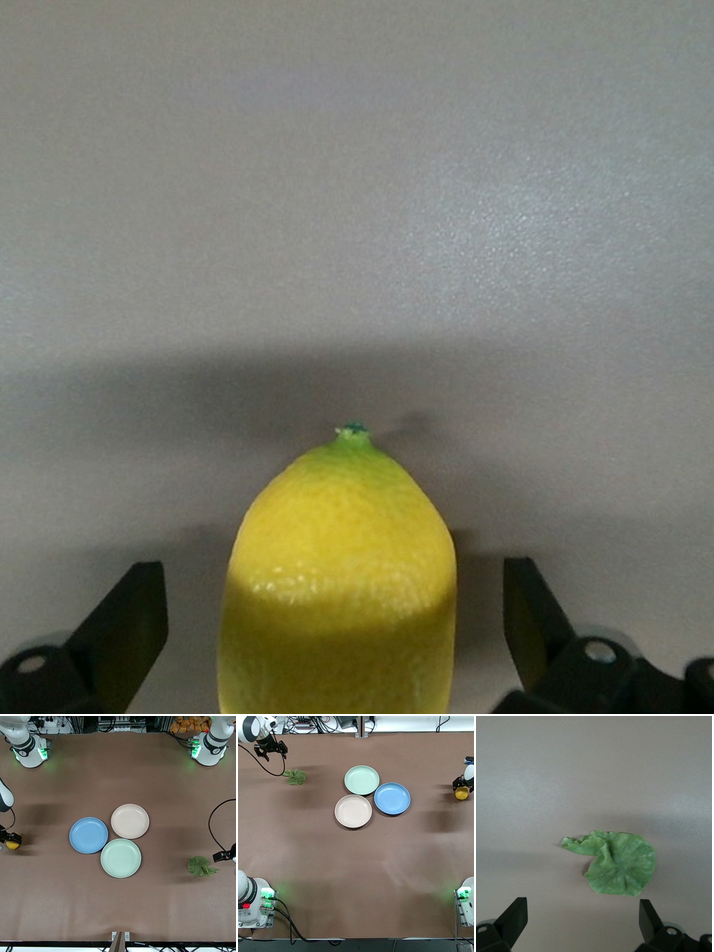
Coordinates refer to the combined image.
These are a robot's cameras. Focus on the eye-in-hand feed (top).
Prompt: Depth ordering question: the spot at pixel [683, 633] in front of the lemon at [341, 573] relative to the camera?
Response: Nope

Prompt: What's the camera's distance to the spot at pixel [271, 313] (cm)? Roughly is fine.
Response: 17

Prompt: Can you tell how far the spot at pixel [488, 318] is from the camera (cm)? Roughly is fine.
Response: 16

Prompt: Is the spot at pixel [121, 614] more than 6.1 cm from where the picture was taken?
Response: Yep

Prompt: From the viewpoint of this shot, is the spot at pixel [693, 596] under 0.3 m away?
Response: Yep

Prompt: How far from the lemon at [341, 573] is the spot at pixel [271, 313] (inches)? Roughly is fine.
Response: 3

